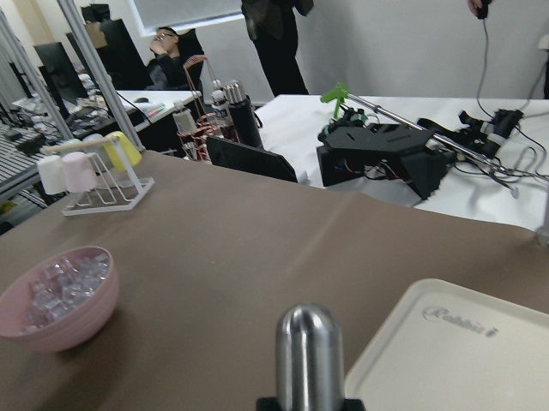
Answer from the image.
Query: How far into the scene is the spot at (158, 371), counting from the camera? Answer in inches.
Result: 20.5 in.
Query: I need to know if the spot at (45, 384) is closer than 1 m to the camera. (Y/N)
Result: Y.
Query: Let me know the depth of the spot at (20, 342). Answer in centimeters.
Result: 51.3 cm.
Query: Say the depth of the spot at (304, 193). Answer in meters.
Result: 0.732 m.
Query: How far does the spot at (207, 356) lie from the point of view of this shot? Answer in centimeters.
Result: 51.8 cm.
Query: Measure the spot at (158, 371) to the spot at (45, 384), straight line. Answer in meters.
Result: 0.173 m.
